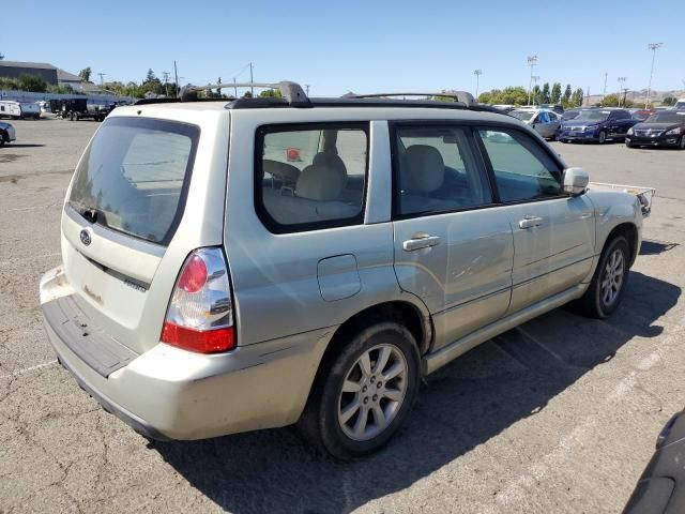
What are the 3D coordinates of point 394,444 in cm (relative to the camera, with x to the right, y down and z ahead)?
(28, 103, 297)

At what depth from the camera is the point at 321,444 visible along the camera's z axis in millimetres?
2664

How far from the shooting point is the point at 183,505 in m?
2.49

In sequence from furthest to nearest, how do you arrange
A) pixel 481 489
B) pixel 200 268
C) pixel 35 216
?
pixel 35 216
pixel 481 489
pixel 200 268

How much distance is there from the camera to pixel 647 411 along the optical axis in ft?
10.8

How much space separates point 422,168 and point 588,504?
6.20 ft

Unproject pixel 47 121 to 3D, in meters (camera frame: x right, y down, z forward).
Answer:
(-24.59, -11.29, 45.16)

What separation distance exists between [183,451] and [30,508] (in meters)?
0.72

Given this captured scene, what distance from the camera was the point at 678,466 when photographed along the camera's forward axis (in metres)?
1.94

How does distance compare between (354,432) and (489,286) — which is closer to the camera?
(354,432)

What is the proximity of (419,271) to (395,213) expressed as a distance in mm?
324

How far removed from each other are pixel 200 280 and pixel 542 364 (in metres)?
2.77

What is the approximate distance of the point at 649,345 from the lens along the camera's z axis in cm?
423

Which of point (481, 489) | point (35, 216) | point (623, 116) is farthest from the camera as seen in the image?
point (623, 116)

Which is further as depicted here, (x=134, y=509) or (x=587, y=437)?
(x=587, y=437)

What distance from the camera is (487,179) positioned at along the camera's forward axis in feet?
11.2

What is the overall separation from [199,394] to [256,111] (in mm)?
1229

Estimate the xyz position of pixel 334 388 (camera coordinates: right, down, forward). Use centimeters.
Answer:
(-4, 62, 256)

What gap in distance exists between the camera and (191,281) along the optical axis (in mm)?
2160

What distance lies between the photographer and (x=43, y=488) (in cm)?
256

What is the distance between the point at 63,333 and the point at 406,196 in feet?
6.14

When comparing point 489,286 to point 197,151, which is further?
point 489,286

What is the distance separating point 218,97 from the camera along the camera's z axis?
3.23 m
